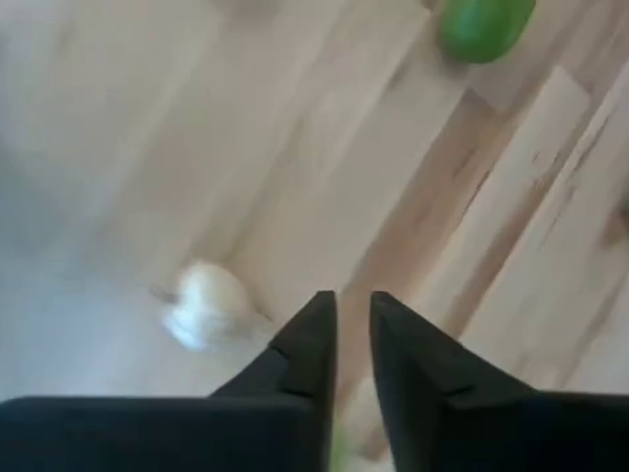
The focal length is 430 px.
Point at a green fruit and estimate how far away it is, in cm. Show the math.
Position in the image: (482, 24)
Edge pixels: (440, 31), (522, 31)
Size in pixels = 522 − 440 = 82 px
Physical size ≈ 4.2 cm
Distance from the camera = focal length × physical size / size in pixels = 430 × 4.2 / 82 = 22.0 cm
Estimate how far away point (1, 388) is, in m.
0.214
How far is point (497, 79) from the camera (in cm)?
26.1
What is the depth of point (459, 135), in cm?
25.9
